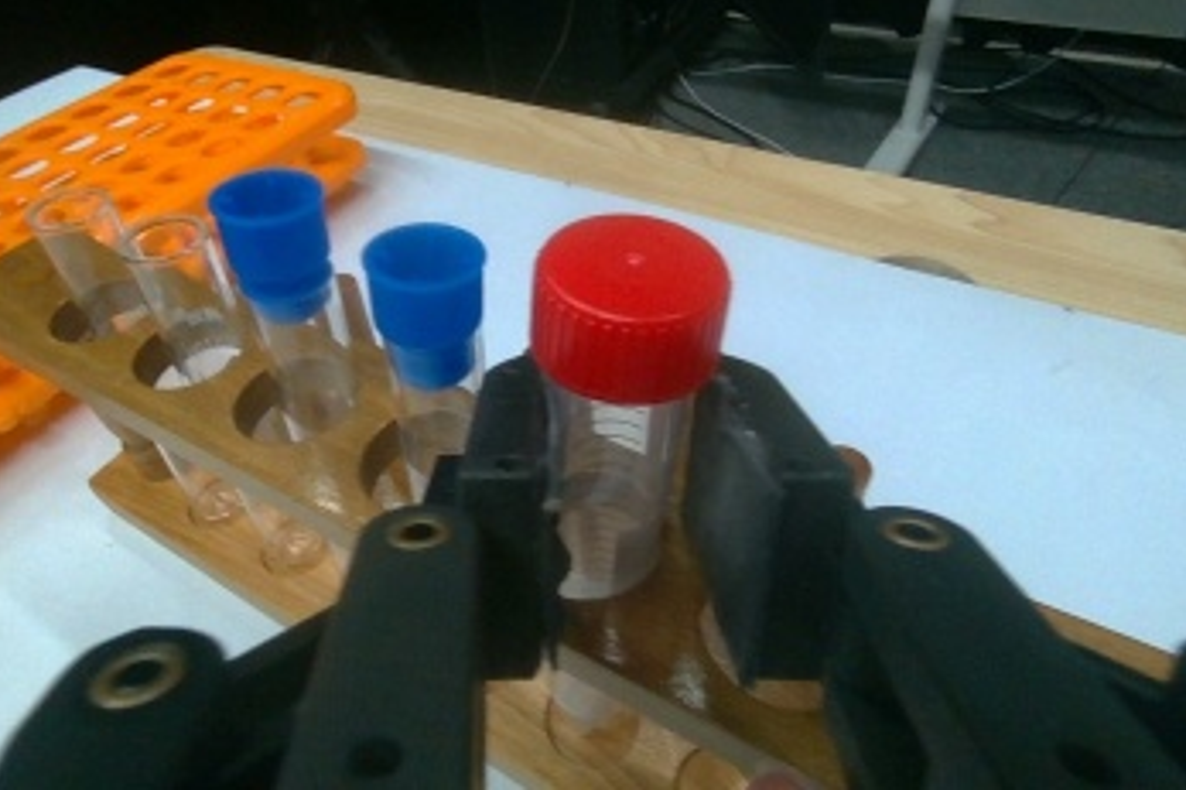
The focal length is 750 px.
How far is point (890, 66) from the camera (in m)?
1.768
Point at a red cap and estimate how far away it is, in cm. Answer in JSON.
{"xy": [634, 282], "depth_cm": 6.5}
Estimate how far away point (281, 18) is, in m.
1.446
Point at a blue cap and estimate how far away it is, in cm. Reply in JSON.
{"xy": [264, 203], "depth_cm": 10.7}
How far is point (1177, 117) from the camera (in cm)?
147.2
